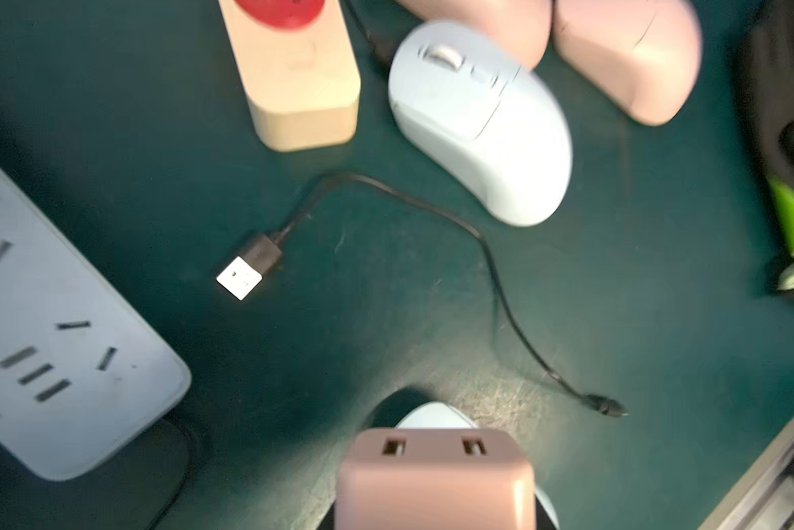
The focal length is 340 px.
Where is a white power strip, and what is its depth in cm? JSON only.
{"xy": [65, 372], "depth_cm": 10.4}
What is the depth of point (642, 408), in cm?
21.1
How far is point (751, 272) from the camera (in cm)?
24.8
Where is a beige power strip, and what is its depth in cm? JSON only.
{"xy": [281, 6], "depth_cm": 13.1}
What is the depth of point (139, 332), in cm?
11.6
